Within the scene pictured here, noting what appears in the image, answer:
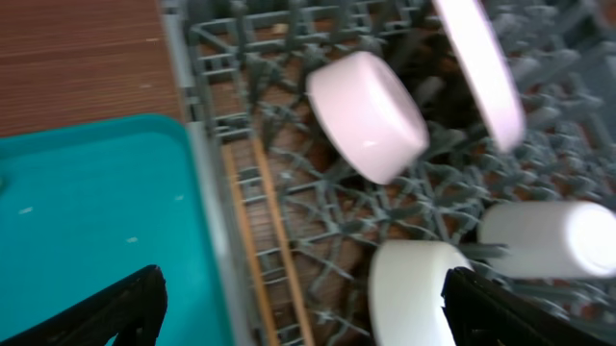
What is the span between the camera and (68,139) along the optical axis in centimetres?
30.3

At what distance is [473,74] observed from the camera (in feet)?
0.676

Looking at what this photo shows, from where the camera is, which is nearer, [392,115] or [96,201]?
[392,115]

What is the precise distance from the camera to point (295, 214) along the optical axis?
316 mm

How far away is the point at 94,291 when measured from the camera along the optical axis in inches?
10.94

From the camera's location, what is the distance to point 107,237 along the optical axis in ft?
0.953

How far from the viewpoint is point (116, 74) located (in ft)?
1.099

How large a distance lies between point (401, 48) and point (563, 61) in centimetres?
21.0

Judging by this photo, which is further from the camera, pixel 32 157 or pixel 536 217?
pixel 32 157

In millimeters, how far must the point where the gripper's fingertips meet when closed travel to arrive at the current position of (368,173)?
160

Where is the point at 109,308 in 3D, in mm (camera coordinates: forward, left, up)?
(69, 44, -30)

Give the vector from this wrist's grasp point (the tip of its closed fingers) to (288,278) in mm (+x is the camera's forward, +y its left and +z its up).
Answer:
(183, 15, -60)

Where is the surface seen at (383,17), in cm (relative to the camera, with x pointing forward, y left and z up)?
(35.0, -8.8, 17.3)

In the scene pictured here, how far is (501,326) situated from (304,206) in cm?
23.9

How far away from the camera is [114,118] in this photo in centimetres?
32.2

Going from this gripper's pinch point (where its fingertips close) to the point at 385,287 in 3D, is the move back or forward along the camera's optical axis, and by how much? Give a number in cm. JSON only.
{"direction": "forward", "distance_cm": 12.5}

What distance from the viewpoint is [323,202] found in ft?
1.028

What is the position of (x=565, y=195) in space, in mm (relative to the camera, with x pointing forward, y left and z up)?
(360, -303, -28)

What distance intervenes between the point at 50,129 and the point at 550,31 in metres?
0.596

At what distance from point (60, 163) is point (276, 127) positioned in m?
0.214

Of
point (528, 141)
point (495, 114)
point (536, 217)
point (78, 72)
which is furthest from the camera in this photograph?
point (528, 141)

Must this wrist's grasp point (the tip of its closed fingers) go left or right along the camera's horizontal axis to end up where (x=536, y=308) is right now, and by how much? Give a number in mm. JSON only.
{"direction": "right", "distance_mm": 50}

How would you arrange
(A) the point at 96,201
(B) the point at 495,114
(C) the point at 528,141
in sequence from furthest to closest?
1. (C) the point at 528,141
2. (A) the point at 96,201
3. (B) the point at 495,114

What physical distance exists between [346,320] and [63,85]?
37.2 centimetres

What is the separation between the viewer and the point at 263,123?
28.7 centimetres

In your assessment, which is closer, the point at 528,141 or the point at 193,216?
the point at 193,216

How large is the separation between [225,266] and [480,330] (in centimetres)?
16.5
